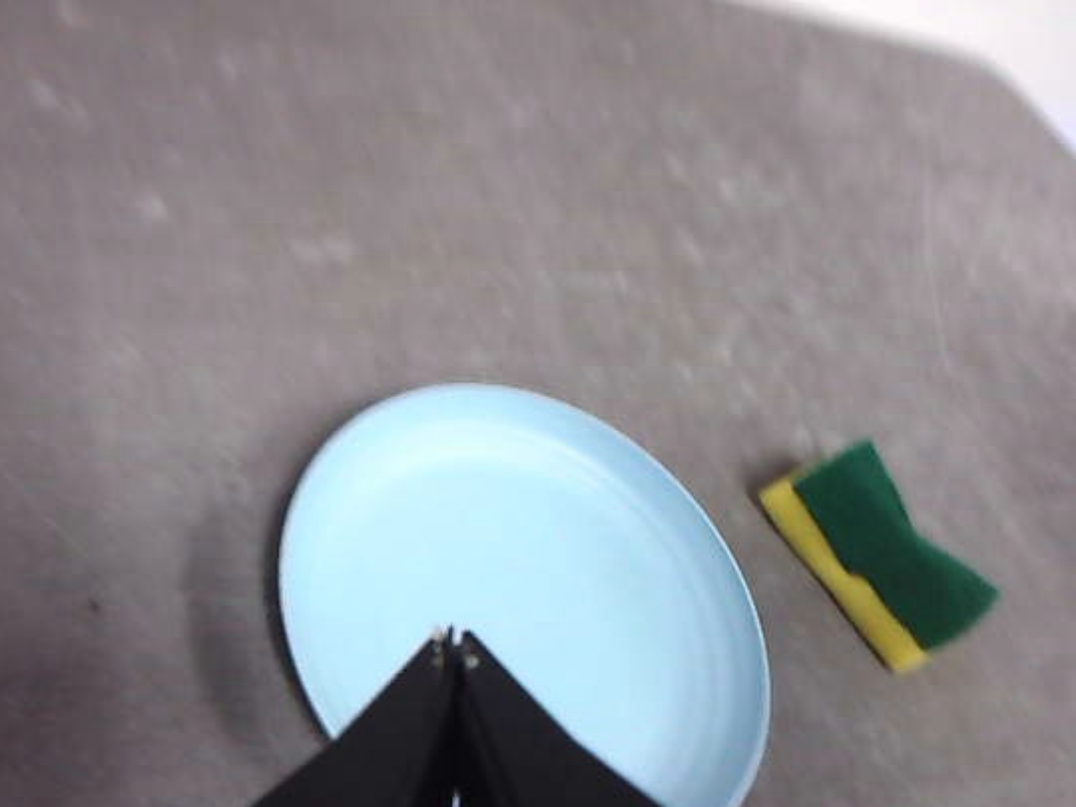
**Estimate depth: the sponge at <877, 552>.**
That's 17.2 in.

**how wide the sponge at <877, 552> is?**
It's about 2.0 in across.

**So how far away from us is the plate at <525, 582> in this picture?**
14.7 in, roughly.

